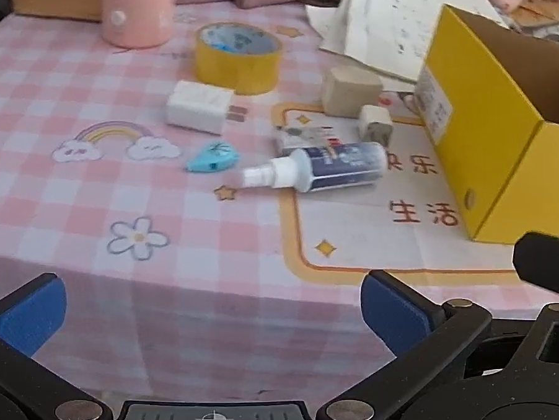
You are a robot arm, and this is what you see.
Q1. After mirroring the image horizontally, which of the two has the smaller x coordinate, the blue clip or the spray bottle at (330, 168)?
A1. the spray bottle

Q2. If the arm on the image's right takes whichever of the two is further right, which does it take, the white charger or the spray bottle at (330, 168)?
A2. the spray bottle

